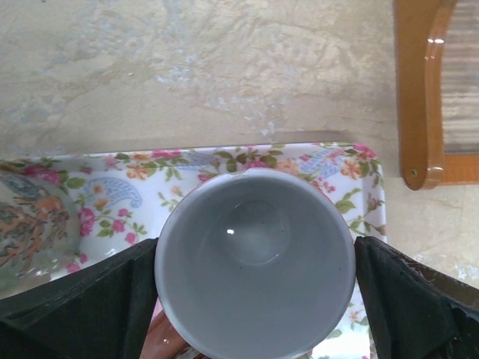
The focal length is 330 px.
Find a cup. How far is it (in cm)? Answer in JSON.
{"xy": [256, 255], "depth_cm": 17.2}
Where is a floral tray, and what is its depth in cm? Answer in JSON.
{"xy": [127, 187], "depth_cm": 23.0}
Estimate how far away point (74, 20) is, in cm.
22.9
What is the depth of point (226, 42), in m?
0.236
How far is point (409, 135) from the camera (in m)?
0.226
